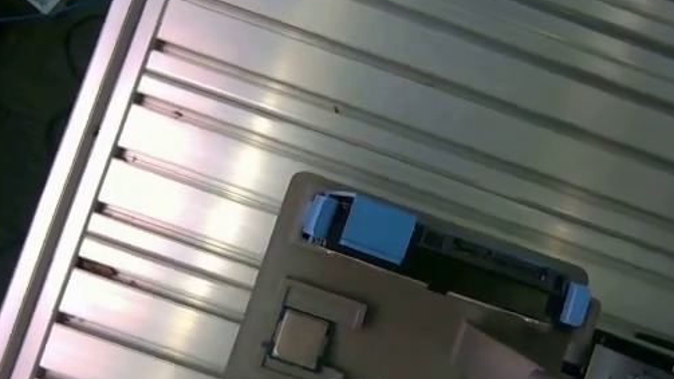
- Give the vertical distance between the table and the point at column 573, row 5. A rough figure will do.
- ~0 inches
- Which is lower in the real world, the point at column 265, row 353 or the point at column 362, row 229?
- the point at column 265, row 353
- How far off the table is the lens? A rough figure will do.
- ~15 inches
